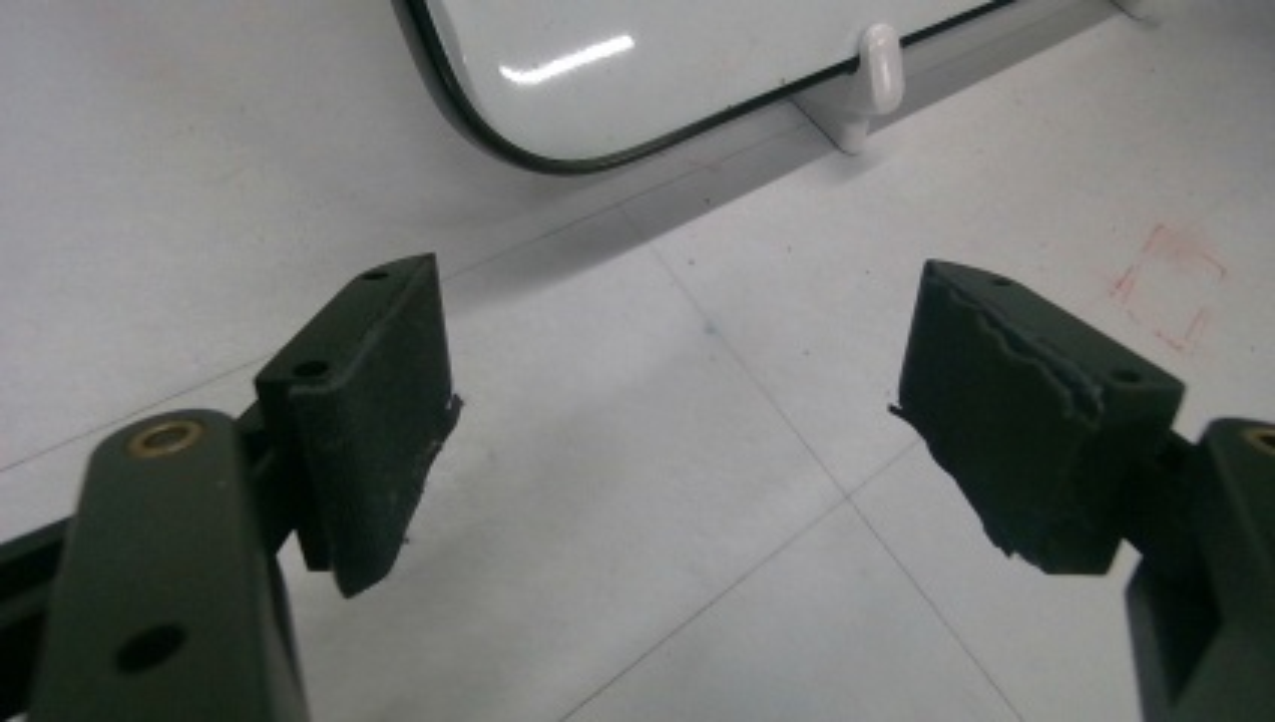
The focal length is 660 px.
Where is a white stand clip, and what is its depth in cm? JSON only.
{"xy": [837, 106], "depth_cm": 18.8}
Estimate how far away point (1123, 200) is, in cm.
21.1
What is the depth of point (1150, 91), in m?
0.24
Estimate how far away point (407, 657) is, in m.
0.12
